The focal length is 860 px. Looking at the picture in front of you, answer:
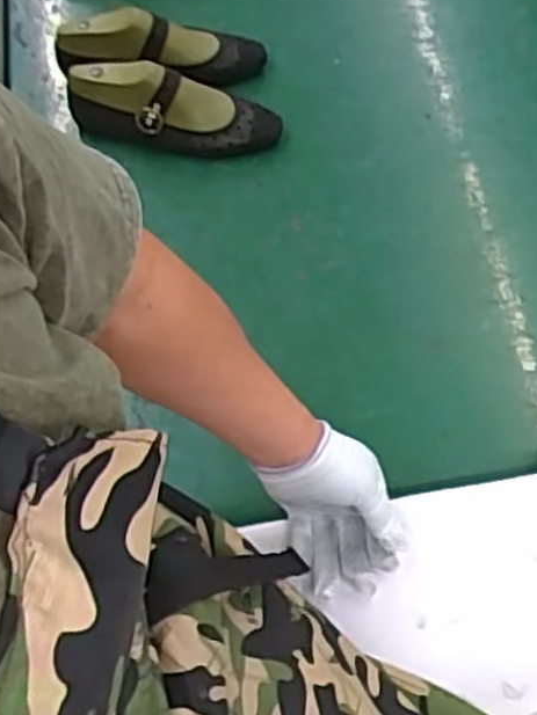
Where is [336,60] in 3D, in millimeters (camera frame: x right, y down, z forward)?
(87, -373, 1068)

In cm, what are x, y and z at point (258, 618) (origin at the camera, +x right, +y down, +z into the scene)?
(-0.6, 18.0, 60.7)

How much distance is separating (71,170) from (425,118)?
2.355ft

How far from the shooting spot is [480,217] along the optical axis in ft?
3.102

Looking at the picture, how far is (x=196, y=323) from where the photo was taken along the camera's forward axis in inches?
22.46

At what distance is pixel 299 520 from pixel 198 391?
0.201 meters

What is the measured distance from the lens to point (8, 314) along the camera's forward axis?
310mm

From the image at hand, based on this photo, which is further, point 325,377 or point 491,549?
point 325,377

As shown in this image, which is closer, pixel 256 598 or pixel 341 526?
pixel 256 598

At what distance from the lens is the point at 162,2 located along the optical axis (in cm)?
114.3

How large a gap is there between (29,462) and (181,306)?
27.3 cm

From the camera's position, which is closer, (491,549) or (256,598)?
(256,598)

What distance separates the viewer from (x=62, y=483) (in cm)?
31.0

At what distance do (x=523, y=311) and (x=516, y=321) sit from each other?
15mm

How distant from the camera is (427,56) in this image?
1.073m

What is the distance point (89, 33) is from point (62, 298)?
73.9 cm

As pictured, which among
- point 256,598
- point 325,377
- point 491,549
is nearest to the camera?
point 256,598

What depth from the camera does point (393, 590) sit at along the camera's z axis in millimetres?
731

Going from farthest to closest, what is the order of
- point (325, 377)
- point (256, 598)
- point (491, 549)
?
point (325, 377), point (491, 549), point (256, 598)

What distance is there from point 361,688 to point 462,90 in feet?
2.403

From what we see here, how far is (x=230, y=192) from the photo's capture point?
3.227ft

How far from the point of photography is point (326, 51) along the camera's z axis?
42.21 inches

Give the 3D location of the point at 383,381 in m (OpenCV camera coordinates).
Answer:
(0.118, 0.024, 0.869)
